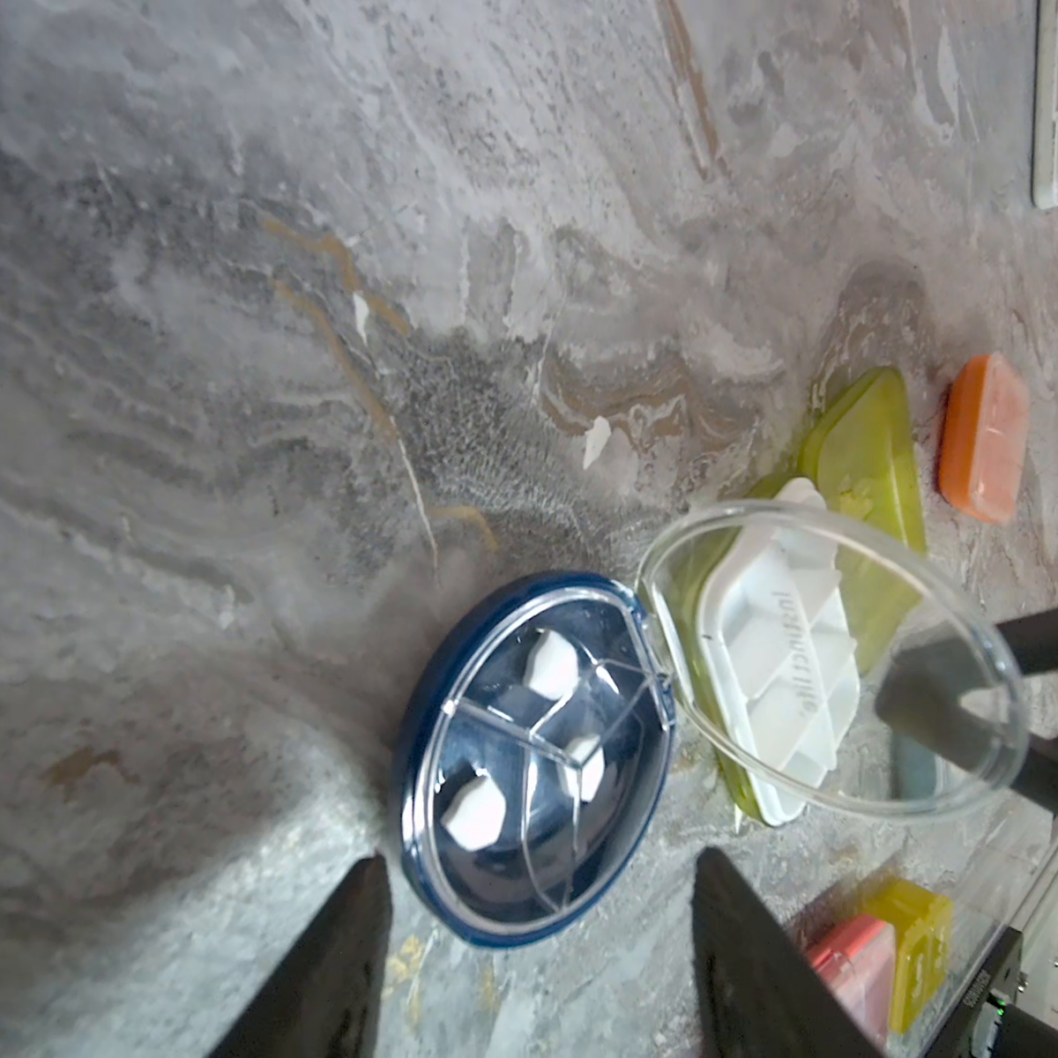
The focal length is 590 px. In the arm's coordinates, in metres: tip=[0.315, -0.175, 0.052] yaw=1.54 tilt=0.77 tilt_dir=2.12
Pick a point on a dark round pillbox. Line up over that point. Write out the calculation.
Dark round pillbox: at (525, 759)
Where the gripper would land: (448, 804)
Error right in the image ≈ 0.018 m
Error up in the image ≈ 0.004 m
Image right, in the arm's axes = (cos(yaw), sin(yaw)) = (cos(1.54), sin(1.54)) = (0.031, 1.000)
Image up, in the arm's axes = (-sin(yaw), cos(yaw)) = (-1.000, 0.031)
Move = error right × image right + error up × image up = 0.018 × (0.031, 1.000) + 0.004 × (-1.000, 0.031) = (-0.003, 0.018) m
Goal = tip + move = (0.315, -0.175) + (-0.003, 0.018) = (0.312, -0.157) m
Length of the move = √((-0.003)² + 0.018²) = 0.018 m
Already lined up (within 0.02 m)? 0.018 < 0.02, so yes
